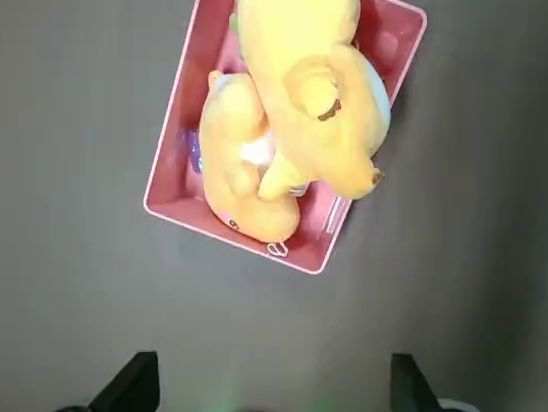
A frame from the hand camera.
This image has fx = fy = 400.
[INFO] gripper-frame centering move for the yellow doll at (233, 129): left: 0.066 m and up: 0.125 m
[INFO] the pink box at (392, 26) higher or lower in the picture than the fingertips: higher
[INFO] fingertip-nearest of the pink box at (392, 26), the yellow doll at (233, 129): the yellow doll
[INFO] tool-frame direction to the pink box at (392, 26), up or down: up
